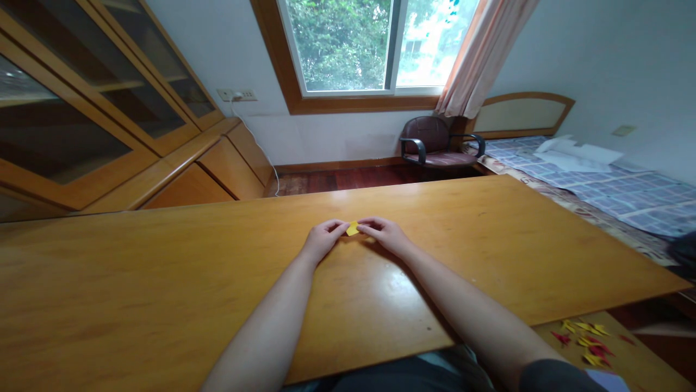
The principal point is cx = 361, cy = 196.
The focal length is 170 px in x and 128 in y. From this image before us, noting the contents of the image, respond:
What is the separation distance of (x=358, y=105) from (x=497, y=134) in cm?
136.6

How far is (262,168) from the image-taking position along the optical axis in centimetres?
157.2

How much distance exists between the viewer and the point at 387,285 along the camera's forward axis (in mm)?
345

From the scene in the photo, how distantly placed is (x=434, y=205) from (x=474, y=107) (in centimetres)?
153.3

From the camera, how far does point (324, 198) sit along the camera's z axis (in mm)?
573

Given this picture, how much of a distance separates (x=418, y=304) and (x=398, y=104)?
5.803ft

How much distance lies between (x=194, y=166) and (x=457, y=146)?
6.510 ft

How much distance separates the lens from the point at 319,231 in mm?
360

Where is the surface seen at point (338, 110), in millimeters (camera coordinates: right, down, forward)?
(-201, -976, 1456)

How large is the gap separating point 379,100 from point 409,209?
4.730ft

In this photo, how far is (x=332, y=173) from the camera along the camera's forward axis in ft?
6.23

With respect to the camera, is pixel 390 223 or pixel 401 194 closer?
pixel 390 223

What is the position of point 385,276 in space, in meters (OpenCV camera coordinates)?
(0.051, 0.226, 0.359)

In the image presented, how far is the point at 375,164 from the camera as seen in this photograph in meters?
1.97

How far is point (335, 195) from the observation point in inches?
22.76

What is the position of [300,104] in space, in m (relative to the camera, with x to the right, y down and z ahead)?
(-0.490, -0.966, 1.355)

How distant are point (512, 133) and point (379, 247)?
2148mm

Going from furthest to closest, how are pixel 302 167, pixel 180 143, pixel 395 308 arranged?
pixel 302 167 > pixel 180 143 > pixel 395 308

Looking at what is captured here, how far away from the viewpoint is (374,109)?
4.905ft

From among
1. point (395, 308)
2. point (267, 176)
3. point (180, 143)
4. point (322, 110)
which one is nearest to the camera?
point (395, 308)

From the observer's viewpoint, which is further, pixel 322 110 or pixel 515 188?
pixel 322 110

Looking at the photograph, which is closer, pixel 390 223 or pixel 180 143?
pixel 390 223

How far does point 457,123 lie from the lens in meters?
1.58
